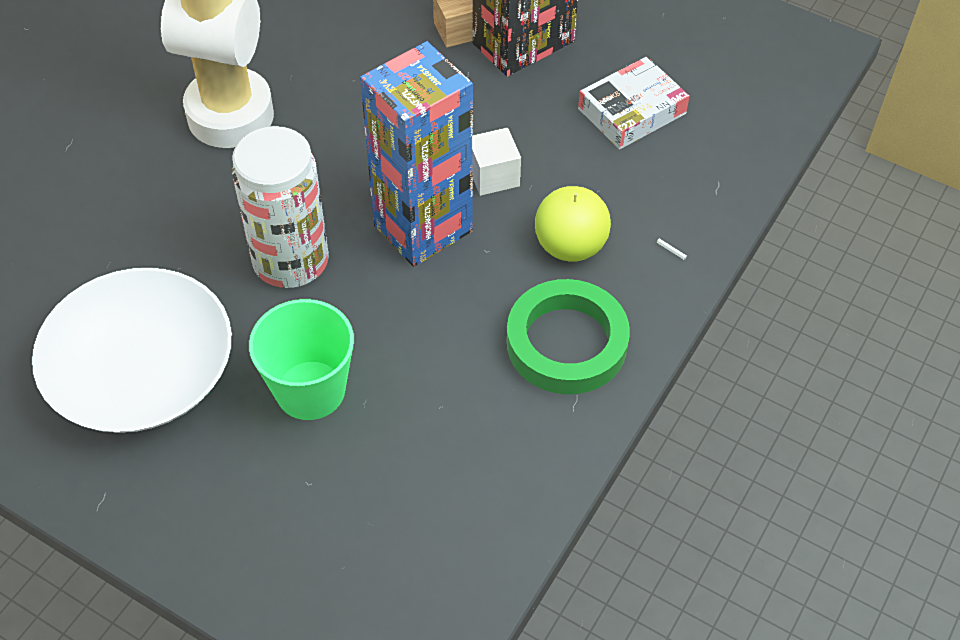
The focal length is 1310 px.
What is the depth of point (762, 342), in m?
2.211
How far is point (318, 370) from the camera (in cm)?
117.7
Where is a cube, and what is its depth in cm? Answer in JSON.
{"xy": [454, 21], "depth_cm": 139.4}
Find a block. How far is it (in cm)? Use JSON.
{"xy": [495, 162], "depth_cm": 127.0}
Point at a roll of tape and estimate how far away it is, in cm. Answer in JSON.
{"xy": [563, 372], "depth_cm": 115.4}
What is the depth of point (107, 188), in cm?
130.3
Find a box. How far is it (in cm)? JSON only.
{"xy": [419, 151], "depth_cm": 112.7}
